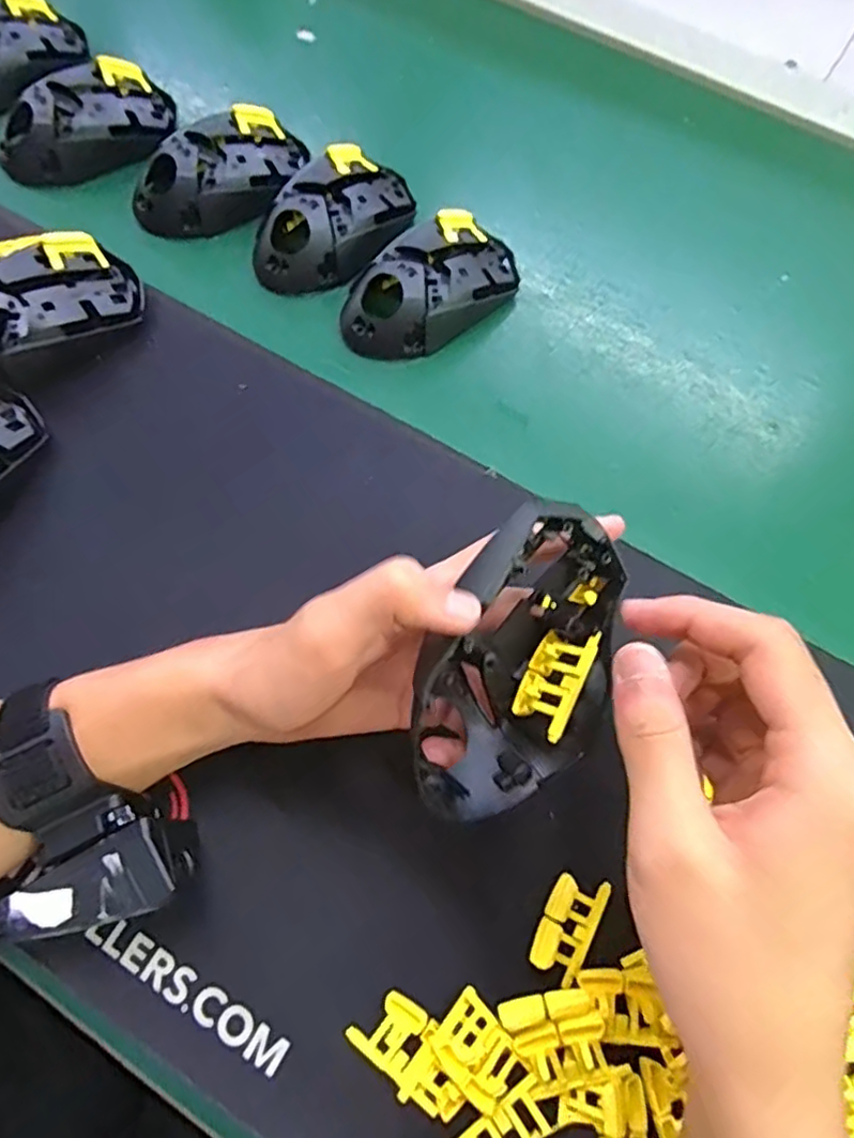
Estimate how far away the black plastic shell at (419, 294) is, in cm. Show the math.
Edges: (343, 343), (499, 239)
Actual size ≈ 11.3 cm
Size in pixels = √((499 - 343)² + (343 - 239)²) = 187 px
Focal length ≈ 650 px
Distance = focal length × actual size / size in pixels = 650 × 11.3 / 187 = 39.3 cm
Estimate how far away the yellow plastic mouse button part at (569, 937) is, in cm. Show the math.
Edges: (605, 882), (564, 988)
Actual size ≈ 4.7 cm
Size in pixels = √((605 - 564)² + (988 - 882)²) = 114 px
Distance = focal length × actual size / size in pixels = 650 × 4.7 / 114 = 26.8 cm
